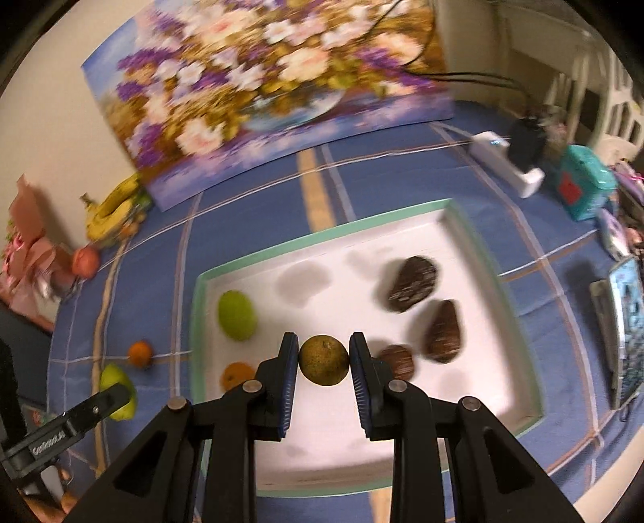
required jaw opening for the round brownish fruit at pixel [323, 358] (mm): 26
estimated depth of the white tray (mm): 247
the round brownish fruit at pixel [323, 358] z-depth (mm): 110
